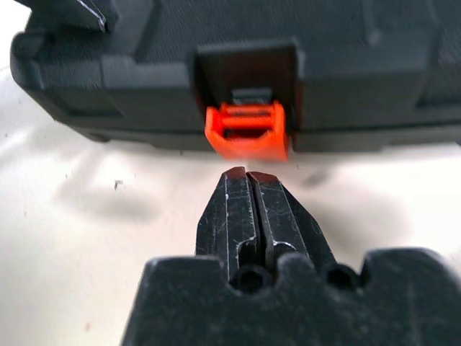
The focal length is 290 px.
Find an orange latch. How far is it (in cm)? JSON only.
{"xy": [247, 132], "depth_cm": 10.5}
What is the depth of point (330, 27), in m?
0.093
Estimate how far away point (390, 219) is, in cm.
11.3
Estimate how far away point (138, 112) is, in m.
0.122
